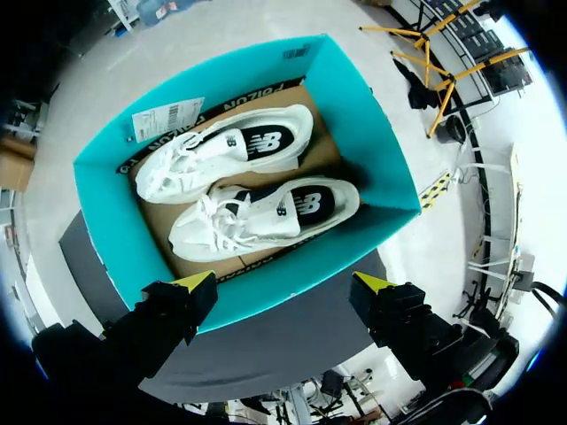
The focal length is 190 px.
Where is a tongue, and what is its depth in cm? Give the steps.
Pixel: (275, 221)
Edge pixels: (246, 224), (296, 213)
Apparent size = √((296 - 246)² + (224 - 213)²) = 51 px
Actual size ≈ 6.0 cm
Depth = focal length · actual size / apparent size = 190 · 6.0 / 51 = 22.4 cm
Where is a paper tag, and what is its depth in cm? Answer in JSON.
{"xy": [160, 119], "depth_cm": 20.5}
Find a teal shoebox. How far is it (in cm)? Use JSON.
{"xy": [241, 75], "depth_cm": 21.1}
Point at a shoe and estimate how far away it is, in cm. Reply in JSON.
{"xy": [260, 141], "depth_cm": 26.9}
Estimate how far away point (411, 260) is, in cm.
129.0
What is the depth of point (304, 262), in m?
0.243
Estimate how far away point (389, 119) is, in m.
1.181
